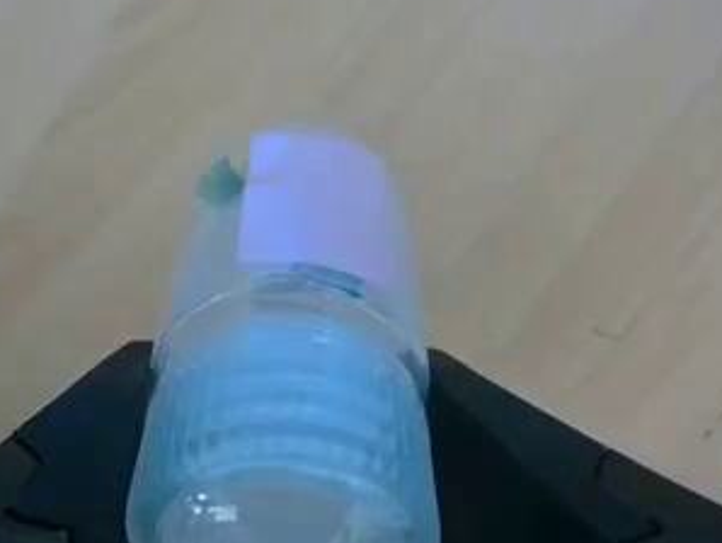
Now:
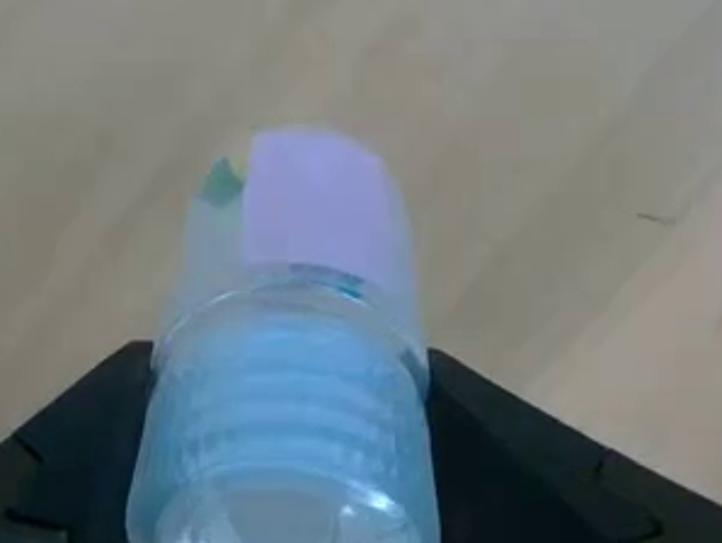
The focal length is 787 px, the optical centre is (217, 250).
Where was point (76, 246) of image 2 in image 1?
hidden
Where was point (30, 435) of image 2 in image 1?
on the gripper
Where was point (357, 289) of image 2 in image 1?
moved
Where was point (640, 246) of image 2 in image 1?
[592, 356]
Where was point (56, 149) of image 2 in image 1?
[155, 277]
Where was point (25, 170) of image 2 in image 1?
[130, 293]
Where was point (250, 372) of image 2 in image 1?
moved
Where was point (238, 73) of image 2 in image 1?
hidden
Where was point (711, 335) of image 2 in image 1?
[695, 450]
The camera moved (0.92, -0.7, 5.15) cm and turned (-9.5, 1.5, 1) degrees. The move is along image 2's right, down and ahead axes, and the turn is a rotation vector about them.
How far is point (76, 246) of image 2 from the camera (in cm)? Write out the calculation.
Same point in image 1: hidden, so can't triangulate
Estimated depth ≈ 15.6 cm
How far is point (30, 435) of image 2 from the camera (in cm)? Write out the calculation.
Same point in image 1: it moves with the camera, so can't triangulate
Estimated depth ≈ 7.6 cm
